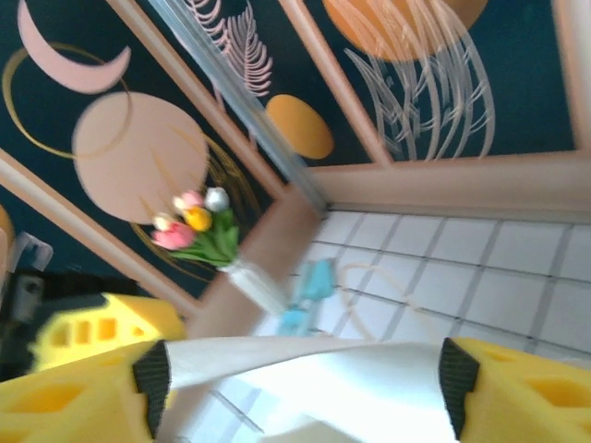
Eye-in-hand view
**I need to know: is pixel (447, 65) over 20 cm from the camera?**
yep

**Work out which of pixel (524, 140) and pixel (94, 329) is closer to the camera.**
pixel (94, 329)

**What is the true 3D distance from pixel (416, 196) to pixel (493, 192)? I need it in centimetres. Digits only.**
15.8

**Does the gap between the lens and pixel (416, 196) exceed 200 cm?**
nope

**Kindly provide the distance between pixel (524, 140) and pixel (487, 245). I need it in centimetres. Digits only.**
17.9

